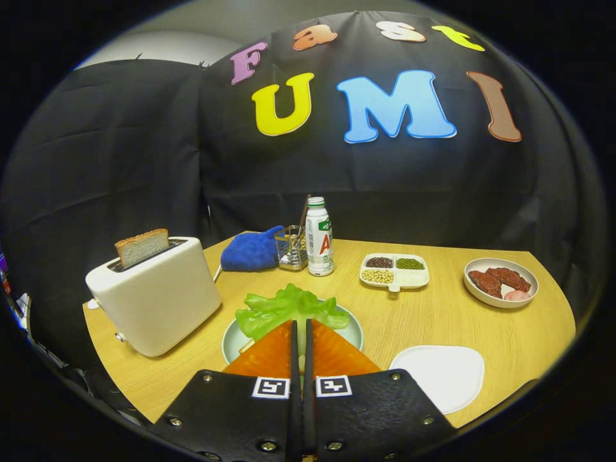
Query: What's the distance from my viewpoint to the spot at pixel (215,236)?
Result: Depth: 112.1 cm.
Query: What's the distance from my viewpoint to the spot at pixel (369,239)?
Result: Depth: 67.3 cm.
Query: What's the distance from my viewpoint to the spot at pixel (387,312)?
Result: Depth: 32.8 cm.
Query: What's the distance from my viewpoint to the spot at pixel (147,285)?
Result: Depth: 22.7 cm.
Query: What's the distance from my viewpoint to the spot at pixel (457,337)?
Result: Depth: 22.3 cm.
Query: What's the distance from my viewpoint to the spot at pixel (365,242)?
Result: Depth: 67.5 cm.
